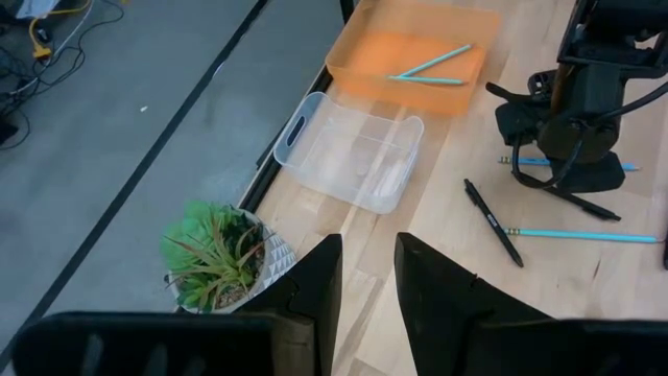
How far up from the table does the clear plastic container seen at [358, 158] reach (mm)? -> 65 mm
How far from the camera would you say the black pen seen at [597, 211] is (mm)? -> 451 mm
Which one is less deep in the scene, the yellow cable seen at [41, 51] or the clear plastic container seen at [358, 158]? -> The clear plastic container
